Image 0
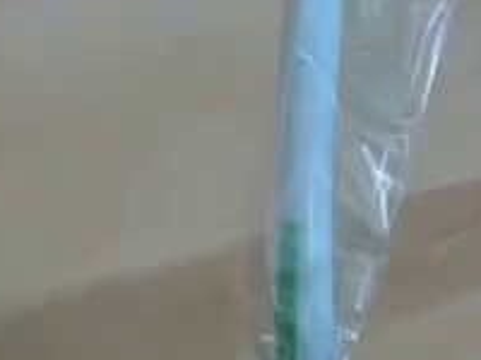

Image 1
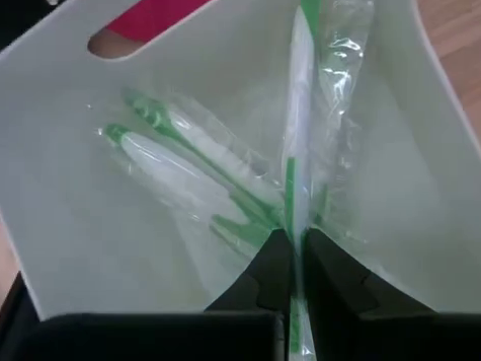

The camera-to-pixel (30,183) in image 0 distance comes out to twenty-three centimetres.
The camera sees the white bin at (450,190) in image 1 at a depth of fourteen centimetres.
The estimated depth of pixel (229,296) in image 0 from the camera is twenty-six centimetres.
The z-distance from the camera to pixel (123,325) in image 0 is twenty-five centimetres.
